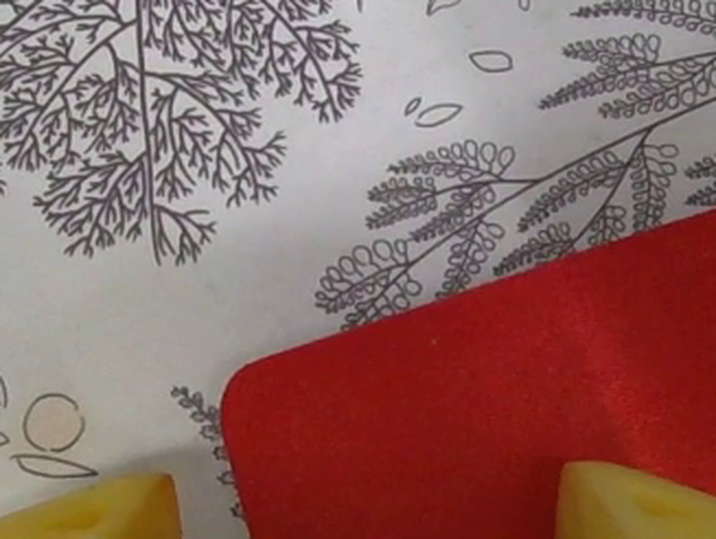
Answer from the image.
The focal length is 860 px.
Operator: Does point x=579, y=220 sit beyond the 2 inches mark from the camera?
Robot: Yes
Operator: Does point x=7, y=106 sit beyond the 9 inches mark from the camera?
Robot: No
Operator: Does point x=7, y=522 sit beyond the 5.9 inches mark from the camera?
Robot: No
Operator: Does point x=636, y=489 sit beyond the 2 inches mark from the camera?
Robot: Yes
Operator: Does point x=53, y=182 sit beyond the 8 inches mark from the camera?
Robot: No
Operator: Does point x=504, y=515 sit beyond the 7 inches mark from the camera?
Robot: No
